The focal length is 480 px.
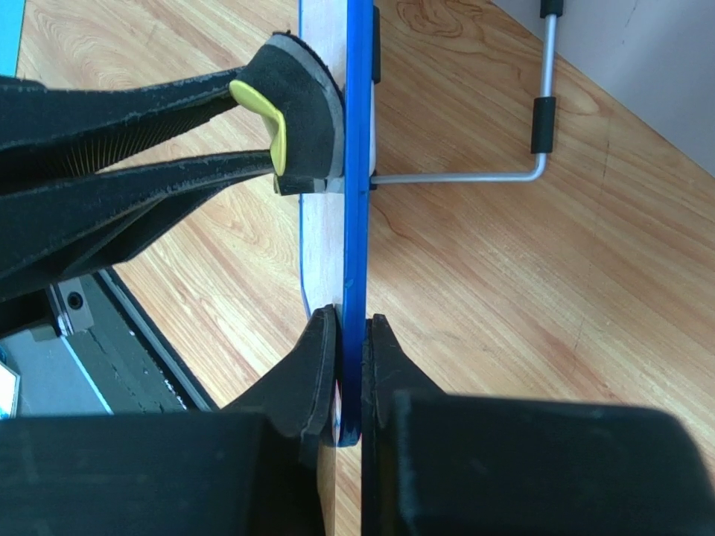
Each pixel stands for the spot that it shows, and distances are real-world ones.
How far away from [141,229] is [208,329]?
30.0cm

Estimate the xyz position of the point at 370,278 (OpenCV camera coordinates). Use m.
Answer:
(0.009, 0.007, 0.319)

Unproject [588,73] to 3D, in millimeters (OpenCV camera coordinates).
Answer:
(109, -92, 227)

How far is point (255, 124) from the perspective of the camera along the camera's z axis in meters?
0.360

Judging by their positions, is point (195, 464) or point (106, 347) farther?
point (106, 347)

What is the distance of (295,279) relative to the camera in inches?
14.15

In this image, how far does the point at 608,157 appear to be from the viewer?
228mm

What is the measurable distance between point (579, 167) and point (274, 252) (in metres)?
0.221

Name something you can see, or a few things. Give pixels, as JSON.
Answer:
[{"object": "bent wire stand", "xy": [505, 177]}]

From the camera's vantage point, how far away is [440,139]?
0.904 feet

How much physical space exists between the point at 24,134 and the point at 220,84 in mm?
43

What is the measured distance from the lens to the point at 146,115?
0.107 metres

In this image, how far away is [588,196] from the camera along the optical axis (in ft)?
0.774

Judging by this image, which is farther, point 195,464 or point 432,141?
point 432,141

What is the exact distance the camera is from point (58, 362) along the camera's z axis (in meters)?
0.635

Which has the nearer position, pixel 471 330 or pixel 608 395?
pixel 608 395

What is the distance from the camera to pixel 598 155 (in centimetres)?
23.0

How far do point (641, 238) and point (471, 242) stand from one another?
8.5 centimetres
